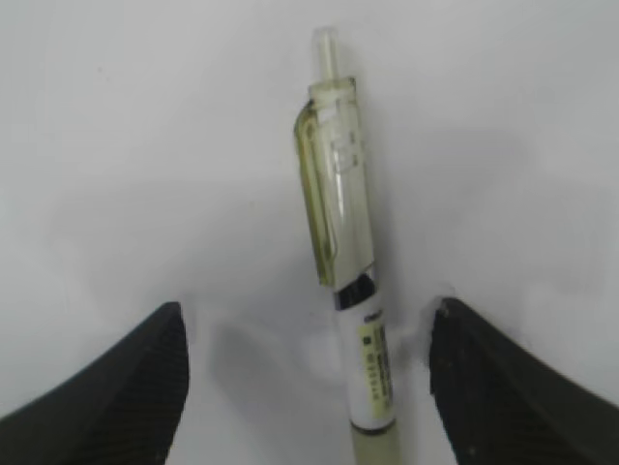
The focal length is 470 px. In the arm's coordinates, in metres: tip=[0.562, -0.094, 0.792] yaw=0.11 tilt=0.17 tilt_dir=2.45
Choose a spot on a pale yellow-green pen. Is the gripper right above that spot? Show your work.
Pale yellow-green pen: pixel (347, 251)
Going straight down, the gripper lands at: (308, 305)
Offset right in the image ≈ 0.010 m
Offset up in the image ≈ 0.019 m
Image right, in the arm's axes = (cos(yaw), sin(yaw)) = (cos(0.11), sin(0.11)) = (0.994, 0.110)
Image up, in the arm's axes = (-sin(yaw), cos(yaw)) = (-0.110, 0.994)
Move = offset right × image right + offset up × image up = 0.010 × (0.994, 0.110) + 0.019 × (-0.110, 0.994) = (0.008, 0.020) m
Goal = tip + move = (0.562, -0.094) + (0.008, 0.020) = (0.570, -0.074) m
Length of the move = √(0.008² + 0.020²) = 0.022 m
Lined up (within 0.02 m)? 0.022 ≥ 0.02, so no
